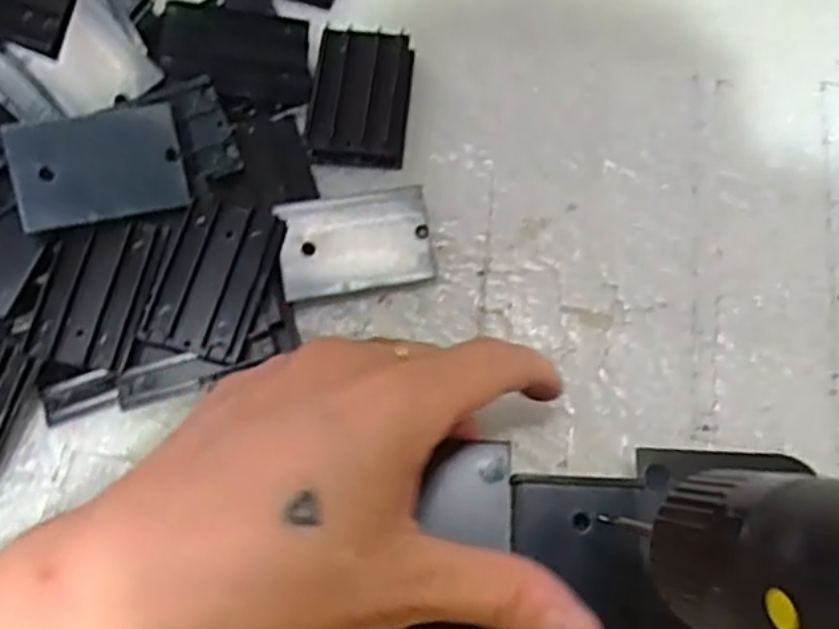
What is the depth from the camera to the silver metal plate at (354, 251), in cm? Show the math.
Edge pixels: (280, 255), (429, 230)
True span across the view ≈ 5.5 cm
Span in pixels = √((429 − 280)² + (255 − 230)²) = 151 px
Focal length ≈ 810 px
Depth = focal length × true span ÷ span in pixels = 810 × 5.5 ÷ 151 = 29.5 cm
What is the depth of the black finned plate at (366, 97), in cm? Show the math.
Edge pixels: (359, 31), (359, 166)
True span across the view ≈ 5.4 cm
Span in pixels = 166 − 31 = 135 px
Depth = focal length × true span ÷ span in pixels = 810 × 5.4 ÷ 135 = 32.4 cm
